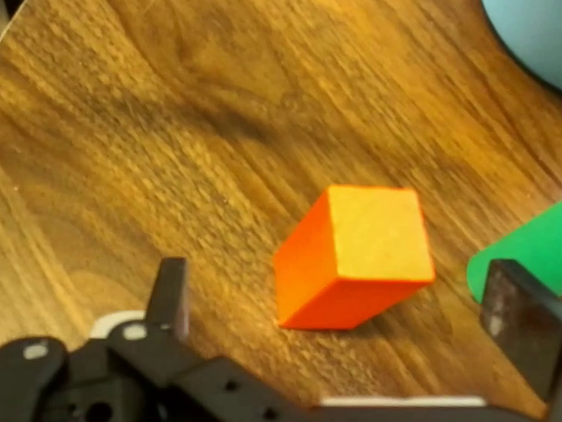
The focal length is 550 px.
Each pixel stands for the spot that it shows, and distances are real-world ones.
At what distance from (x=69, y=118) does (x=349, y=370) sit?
14.8cm

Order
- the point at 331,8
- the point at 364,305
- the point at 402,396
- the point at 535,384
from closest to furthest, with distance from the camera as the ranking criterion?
the point at 535,384
the point at 364,305
the point at 402,396
the point at 331,8

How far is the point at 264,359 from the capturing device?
0.657 feet

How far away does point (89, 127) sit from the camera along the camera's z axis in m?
0.219

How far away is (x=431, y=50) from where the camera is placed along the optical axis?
295 mm

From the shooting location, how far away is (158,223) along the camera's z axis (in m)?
0.210

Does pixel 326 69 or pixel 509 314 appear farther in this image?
pixel 326 69

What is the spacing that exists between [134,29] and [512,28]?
0.189 metres

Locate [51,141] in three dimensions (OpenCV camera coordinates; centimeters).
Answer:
(-9.1, -2.8, 21.1)

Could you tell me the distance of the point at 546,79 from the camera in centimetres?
30.1

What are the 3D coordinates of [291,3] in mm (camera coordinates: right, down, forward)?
(4, -104, 281)

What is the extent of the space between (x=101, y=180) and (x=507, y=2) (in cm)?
21.8

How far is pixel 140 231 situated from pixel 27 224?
0.134 feet

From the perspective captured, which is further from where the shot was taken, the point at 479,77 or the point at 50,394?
the point at 479,77

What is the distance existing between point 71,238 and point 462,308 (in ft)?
0.522

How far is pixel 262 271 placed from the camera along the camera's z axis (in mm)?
215

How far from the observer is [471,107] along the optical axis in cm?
28.6

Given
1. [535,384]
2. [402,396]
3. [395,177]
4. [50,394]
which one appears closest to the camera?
[50,394]

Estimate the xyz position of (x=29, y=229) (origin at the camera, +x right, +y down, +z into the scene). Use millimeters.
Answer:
(-92, 7, 194)

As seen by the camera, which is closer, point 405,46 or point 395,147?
point 395,147

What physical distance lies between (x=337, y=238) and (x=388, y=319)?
0.248 feet

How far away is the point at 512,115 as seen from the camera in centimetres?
29.1

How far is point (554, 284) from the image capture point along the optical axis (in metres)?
0.206
